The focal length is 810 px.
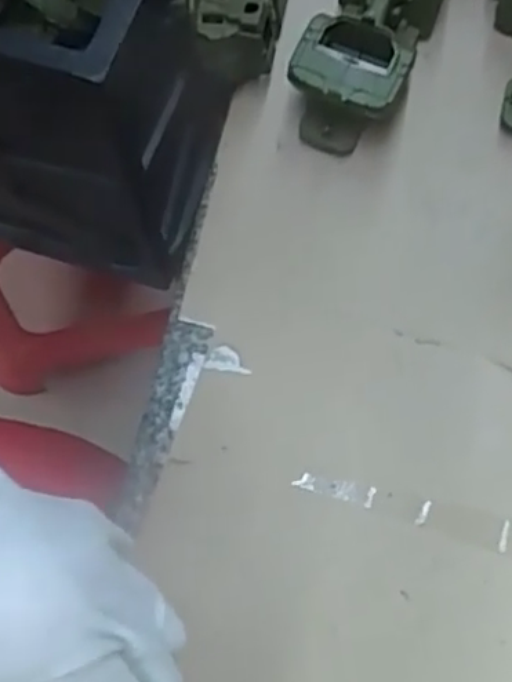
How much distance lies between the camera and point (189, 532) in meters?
0.501

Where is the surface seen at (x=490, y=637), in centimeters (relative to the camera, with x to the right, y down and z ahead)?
(13.8, 17.5, 47.5)

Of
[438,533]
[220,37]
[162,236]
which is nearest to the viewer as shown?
[438,533]

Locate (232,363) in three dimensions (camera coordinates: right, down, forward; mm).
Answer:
(-15, 14, 533)

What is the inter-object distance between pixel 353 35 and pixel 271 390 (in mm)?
249

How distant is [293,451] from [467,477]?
0.110m

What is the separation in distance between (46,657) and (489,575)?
0.340 meters

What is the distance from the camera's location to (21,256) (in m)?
1.143

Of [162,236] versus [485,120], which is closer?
[485,120]

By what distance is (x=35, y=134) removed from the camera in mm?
628

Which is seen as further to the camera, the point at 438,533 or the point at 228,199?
the point at 228,199

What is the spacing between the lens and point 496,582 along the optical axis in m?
0.485

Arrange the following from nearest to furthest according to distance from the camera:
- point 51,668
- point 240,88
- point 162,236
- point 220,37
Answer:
point 51,668
point 220,37
point 240,88
point 162,236

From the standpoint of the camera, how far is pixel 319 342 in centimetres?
53.8

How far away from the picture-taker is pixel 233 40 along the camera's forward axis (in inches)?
21.60

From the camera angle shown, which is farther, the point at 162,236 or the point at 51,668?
the point at 162,236

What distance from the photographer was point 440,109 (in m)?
0.602

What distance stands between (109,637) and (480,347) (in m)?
0.366

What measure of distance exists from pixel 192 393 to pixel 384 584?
16.8 cm

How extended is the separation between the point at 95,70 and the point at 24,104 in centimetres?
12.8

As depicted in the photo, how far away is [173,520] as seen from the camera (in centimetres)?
50.3

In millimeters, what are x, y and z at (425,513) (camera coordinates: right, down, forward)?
(105, 106, 498)

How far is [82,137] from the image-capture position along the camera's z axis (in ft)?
2.087
